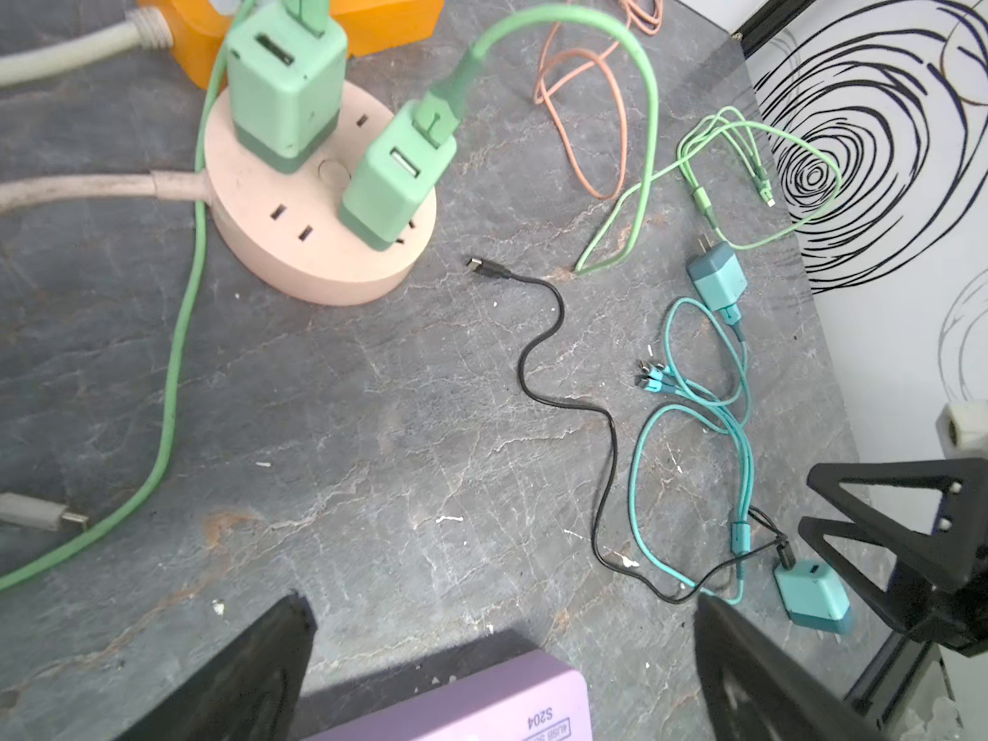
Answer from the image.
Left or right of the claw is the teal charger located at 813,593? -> right
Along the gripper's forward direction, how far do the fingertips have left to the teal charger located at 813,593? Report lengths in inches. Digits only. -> 6.3
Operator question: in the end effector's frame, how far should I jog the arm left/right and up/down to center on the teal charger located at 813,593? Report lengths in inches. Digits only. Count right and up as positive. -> (10.0, -8.2)
